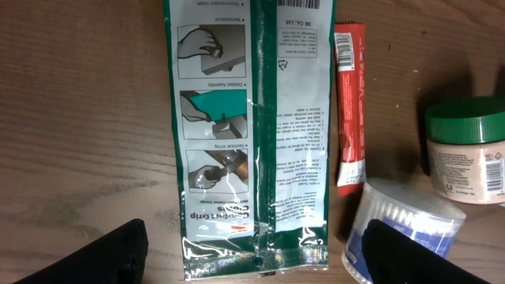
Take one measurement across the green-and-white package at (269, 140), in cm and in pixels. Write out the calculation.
Physical span ≈ 13.1 cm
Edges: (174, 140), (327, 140)
Apparent span = 327 − 174 = 153 px
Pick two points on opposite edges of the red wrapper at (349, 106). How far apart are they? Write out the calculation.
Physical span ≈ 15.6 cm
Edges: (349, 24), (349, 193)
Apparent span = 193 − 24 = 169 px
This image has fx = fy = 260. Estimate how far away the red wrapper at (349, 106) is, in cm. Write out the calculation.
Distance from the camera = focal length × physical span ÷ apparent span = 260 × 15.6 ÷ 169 = 24.0 cm
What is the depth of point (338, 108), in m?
0.230
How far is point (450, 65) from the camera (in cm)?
25.3
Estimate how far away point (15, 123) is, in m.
0.192
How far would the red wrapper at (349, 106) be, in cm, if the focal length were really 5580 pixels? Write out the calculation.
Distance from the camera = focal length × physical span ÷ apparent span = 5580 × 15.6 ÷ 169 = 515.1 cm
